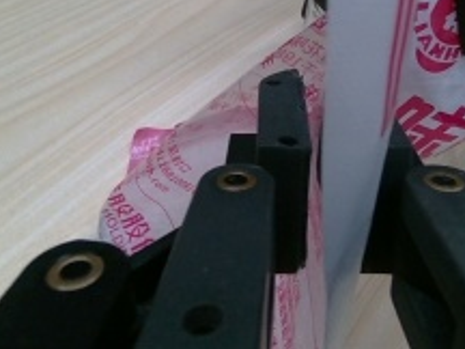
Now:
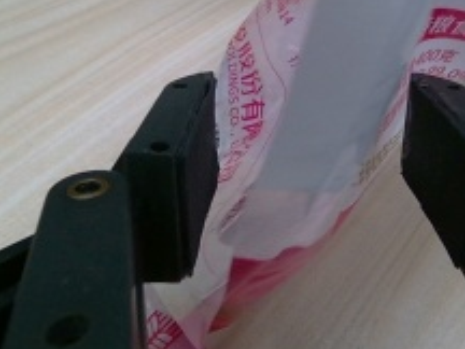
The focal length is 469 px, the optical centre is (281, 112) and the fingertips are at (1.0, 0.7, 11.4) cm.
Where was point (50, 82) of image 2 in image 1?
[33, 151]
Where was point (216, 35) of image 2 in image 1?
[188, 96]
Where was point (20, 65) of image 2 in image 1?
[5, 136]
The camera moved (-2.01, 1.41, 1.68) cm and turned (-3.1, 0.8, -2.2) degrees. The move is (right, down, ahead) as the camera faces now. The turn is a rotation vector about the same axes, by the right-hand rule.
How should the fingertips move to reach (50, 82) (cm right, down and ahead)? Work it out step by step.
In image 1: (33, 151)
Lens distortion: small
Without the rotation = (33, 151) rotated by (3.1, -0.8, 2.2) degrees = (24, 116)
Shift in y = 116 - 82 = 34 px
Pixels from centre = 116 - 112 = 4 px
Depth = (focal length * move down - pixels from centre * move ahead) / shift = (469 * 1.41 - 4 * 1.68) / 34 = (661.29 - 6.72) / 34 = 654.57 / 34 = 19.3 cm
Right of the camera = (x - centre x) * depth / focal length = (50 - 281) * 19.3 / 469 = -9.5 cm
Down from the camera = (y - centre y) * depth / focal length = (82 - 112) * 19.3 / 469 = -1.2 cm
Offset = (right, down, depth) - fingertips = (-9.5, -1.2, 19.3) - (1.0, 0.7, 11.4) = (-10.5, -1.9, 7.9) cm
Is that point where the fingertips would close? no
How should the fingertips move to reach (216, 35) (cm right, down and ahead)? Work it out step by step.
In image 1: (188, 96)
Lens distortion: small
Without the rotation = (188, 96) rotated by (3.1, -0.8, 2.2) degrees = (182, 67)
Shift in x = 182 - 216 = -34 px
Pixels from centre = 182 - 281 = -99 px
Depth = (focal length * move right - pixels from centre * move ahead) / shift = (469 * (-2.01) - (-99) * 1.68) / (-34) = (-942.69 - (-166.32)) / (-34) = -776.37 / (-34) = 22.8 cm
Right of the camera = (x - centre x) * depth / focal length = (216 - 281) * 22.8 / 469 = -3.2 cm
Down from the camera = (y - centre y) * depth / focal length = (35 - 112) * 22.8 / 469 = -3.7 cm
Offset = (right, down, depth) - fingertips = (-3.2, -3.7, 22.8) - (1.0, 0.7, 11.4) = (-4.2, -4.4, 11.4) cm
Is that point where the fingertips would close? no
